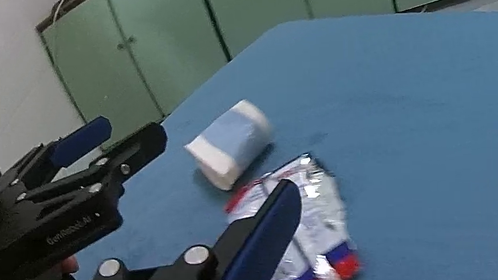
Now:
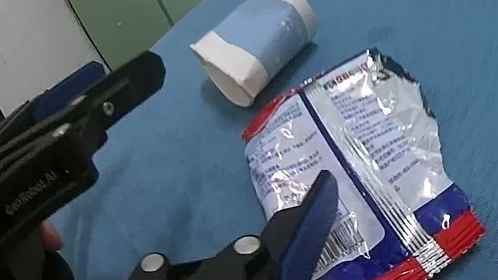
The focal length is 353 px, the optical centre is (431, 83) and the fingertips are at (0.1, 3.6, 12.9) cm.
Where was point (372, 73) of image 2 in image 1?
[308, 169]
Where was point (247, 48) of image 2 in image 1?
[225, 150]
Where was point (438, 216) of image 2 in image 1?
[338, 256]
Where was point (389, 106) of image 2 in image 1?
[316, 191]
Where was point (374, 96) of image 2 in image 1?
[307, 185]
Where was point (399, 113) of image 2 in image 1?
[321, 196]
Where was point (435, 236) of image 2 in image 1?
[335, 266]
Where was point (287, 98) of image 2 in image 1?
[253, 186]
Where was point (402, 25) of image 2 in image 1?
[333, 131]
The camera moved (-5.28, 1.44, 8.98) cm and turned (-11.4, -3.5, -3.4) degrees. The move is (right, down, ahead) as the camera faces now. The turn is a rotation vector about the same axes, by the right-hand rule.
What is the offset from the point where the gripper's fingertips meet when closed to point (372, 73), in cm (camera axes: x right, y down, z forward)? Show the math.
Match in image 1: (308, 169)
Lens distortion: too large to triangulate
Estimated depth ~ 17.4 cm
Right of the camera = (x - centre x) * depth / focal length = (372 - 431) * 17.4 / 353 = -2.9 cm
Down from the camera = (y - centre y) * depth / focal length = (73 - 83) * 17.4 / 353 = -0.5 cm
Offset = (right, down, depth) - fingertips = (-2.9, -0.5, 17.4) - (0.1, 3.6, 12.9) = (-3.0, -4.1, 4.5) cm
Would the fingertips close on that exact spot? no
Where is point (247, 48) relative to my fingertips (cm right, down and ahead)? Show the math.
Match in image 1: (225, 150)
Lens distortion: too large to triangulate
Estimated depth ~ 18.5 cm
Right of the camera ~ -10.7 cm
Down from the camera ~ -2.1 cm
Offset = (right, down, depth) - fingertips = (-10.7, -2.1, 18.5) - (0.1, 3.6, 12.9) = (-10.8, -5.7, 5.6) cm
Would the fingertips close on that exact spot? no
